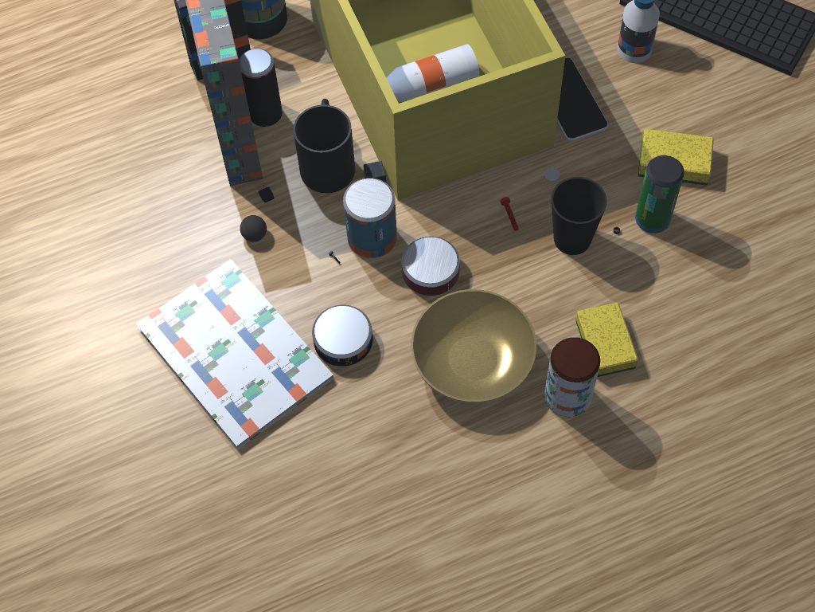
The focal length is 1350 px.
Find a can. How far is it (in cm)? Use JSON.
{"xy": [342, 335], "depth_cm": 191.0}
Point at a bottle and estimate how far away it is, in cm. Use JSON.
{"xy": [434, 73], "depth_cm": 209.8}
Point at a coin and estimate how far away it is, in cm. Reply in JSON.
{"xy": [551, 174], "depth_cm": 207.0}
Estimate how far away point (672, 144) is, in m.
2.054
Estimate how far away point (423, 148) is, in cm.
196.3
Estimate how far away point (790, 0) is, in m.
2.224
